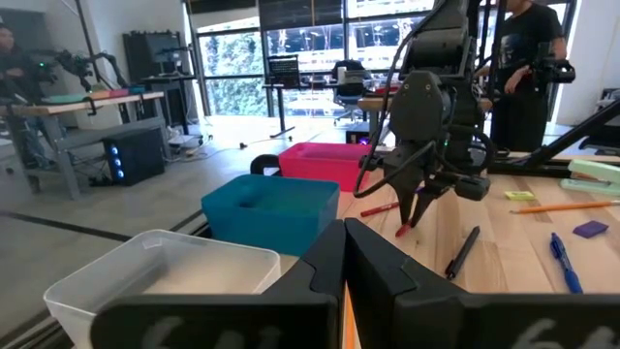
How far is the blue pen from my fingertips?
[1] 16.6 inches
[2] 4.5 inches
[3] 6.9 inches
[4] 10.7 inches
Answer: [1]
Should the TCP slide left or right to align with the blue bin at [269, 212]?
[1] left
[2] right
Answer: [1]
Forward gap along the approach axis between gripper tips and the blue bin?
[1] 10.7 inches
[2] 5.6 inches
Answer: [1]
